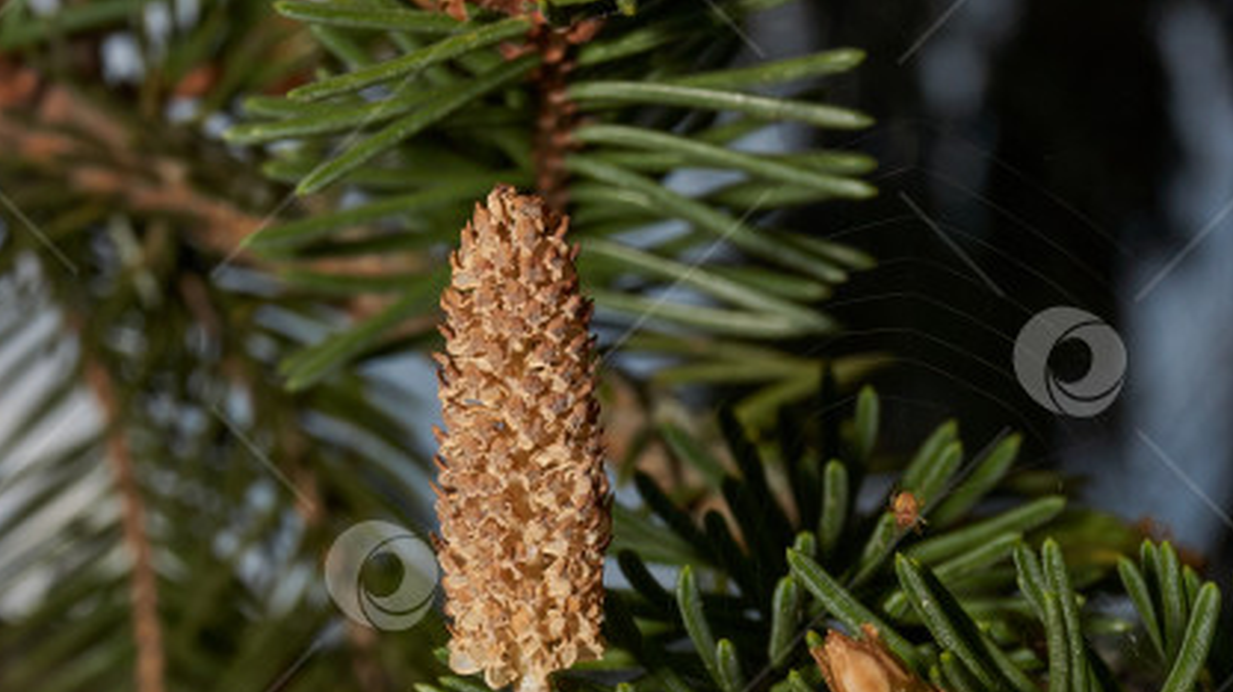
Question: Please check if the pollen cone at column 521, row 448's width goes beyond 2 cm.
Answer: No

